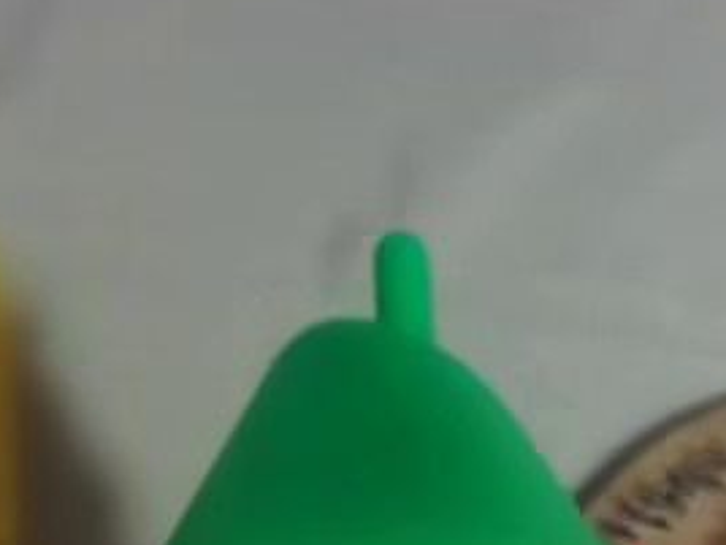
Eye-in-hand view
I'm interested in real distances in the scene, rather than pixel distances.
The distance of the point at (331, 61) from the point at (670, 136) is about 16.9 centimeters.
The distance of the point at (131, 39) from the point at (215, 220) is about 9.3 centimeters.
The distance of the point at (39, 71) from the point at (491, 380) is about 23.4 centimeters.
